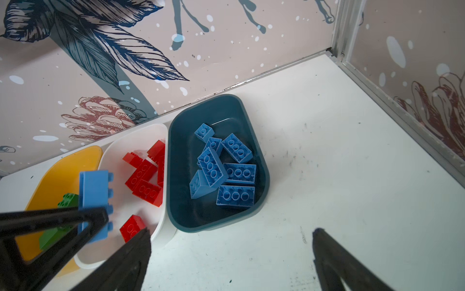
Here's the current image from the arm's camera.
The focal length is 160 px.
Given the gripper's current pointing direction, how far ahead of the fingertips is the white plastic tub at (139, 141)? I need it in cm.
29.5 centimetres
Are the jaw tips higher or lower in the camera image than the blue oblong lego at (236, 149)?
lower
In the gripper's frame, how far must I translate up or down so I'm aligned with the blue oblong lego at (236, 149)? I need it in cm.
down 7.3 centimetres
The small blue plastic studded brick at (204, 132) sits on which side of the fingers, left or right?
left
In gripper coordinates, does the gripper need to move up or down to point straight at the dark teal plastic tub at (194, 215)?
down
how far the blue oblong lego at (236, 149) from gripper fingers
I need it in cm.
24.2 centimetres
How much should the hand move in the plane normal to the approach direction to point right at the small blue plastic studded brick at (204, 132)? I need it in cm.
left 5.9 centimetres, then down 6.1 centimetres
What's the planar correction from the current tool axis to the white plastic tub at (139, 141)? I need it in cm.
left 21.9 centimetres, then down 8.6 centimetres
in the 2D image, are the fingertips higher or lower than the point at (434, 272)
higher
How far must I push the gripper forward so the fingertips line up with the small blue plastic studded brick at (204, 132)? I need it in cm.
28.2 centimetres
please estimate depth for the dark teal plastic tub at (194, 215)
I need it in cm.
29.4 centimetres
